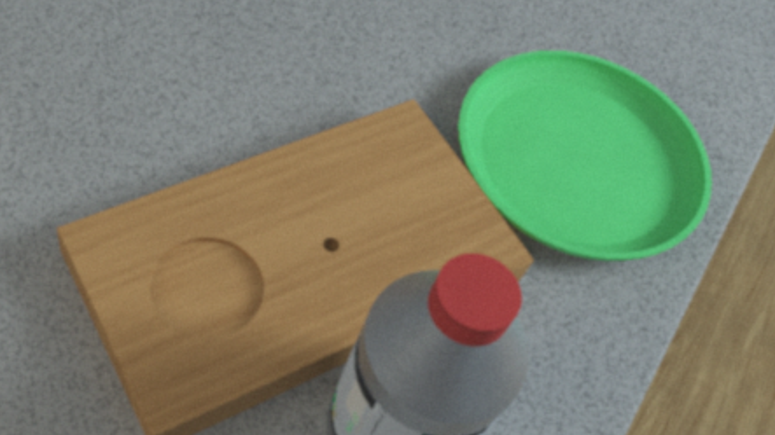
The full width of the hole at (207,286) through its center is 0.054 m.
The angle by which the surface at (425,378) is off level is 56 degrees.
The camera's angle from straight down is 35 degrees.
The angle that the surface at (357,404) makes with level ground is 90 degrees.
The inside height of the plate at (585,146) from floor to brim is 0.013 m.
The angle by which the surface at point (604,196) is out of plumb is 90 degrees.
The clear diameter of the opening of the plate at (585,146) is 0.139 m.
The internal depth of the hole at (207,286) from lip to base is 0.004 m.
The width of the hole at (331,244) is 0.009 m.
